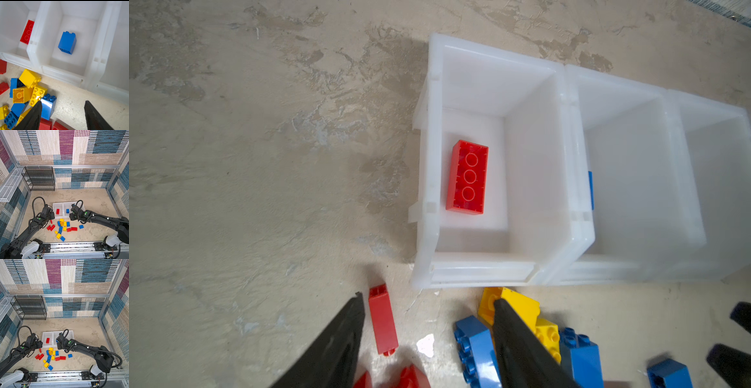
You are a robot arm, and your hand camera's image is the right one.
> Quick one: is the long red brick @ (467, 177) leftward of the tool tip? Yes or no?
No
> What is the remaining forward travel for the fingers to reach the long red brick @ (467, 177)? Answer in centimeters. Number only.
13.5
